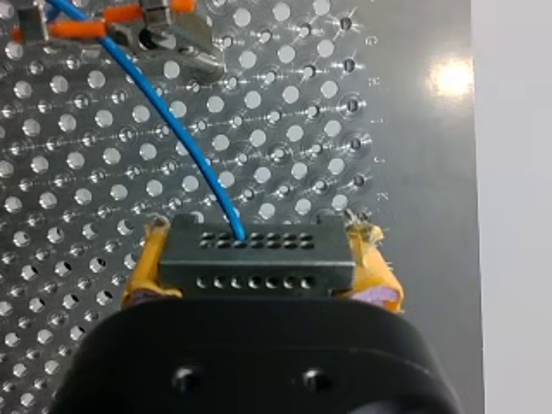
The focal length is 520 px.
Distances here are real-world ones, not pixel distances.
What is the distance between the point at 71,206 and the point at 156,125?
0.227ft

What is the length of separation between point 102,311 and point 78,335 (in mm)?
26

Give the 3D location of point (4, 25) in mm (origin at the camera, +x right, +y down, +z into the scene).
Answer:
(-144, -97, 275)

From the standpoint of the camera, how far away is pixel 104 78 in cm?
29.1

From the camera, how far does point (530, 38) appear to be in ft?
0.984

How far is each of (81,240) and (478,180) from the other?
0.241 meters

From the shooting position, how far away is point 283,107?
301 mm

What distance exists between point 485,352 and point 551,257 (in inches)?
2.83

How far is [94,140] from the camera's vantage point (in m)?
0.298

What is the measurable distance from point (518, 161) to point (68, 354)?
304 mm

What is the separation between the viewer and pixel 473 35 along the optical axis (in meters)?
0.297

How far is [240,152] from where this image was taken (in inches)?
12.09

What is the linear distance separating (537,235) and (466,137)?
0.260 ft

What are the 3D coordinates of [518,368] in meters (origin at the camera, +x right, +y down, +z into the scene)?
(0.157, 0.104, 0.340)

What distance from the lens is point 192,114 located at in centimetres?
30.3

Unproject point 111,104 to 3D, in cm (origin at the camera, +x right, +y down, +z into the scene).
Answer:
(-9.4, -5.8, 29.6)

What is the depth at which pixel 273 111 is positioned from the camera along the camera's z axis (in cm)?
30.1

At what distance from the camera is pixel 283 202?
31.3 centimetres
